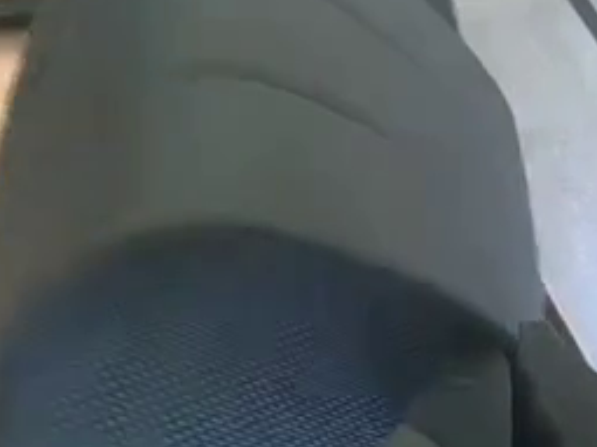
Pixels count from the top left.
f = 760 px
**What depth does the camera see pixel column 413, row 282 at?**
11.3 centimetres.

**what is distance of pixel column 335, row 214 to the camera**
11.4 centimetres.

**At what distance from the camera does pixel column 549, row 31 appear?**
199.3 centimetres.

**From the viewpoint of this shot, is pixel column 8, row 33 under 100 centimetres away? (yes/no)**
Yes.

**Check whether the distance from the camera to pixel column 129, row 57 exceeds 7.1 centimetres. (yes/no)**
Yes.

